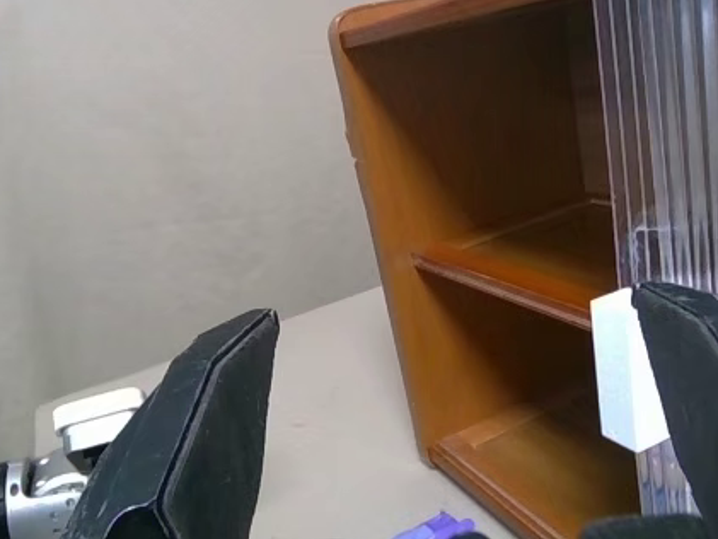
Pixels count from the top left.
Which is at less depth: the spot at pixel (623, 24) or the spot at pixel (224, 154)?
spot at pixel (623, 24)
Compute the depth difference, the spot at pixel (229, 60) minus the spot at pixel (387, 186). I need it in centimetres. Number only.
39
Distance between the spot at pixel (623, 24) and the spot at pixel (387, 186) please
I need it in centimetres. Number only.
21
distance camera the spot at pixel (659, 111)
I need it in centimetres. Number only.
23
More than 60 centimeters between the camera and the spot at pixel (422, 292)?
no
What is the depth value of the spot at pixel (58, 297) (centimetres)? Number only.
81
